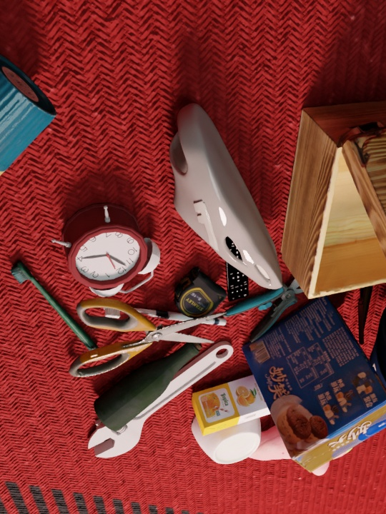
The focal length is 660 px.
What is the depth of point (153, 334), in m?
0.838
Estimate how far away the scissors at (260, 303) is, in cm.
95.5
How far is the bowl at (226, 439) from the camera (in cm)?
107.7
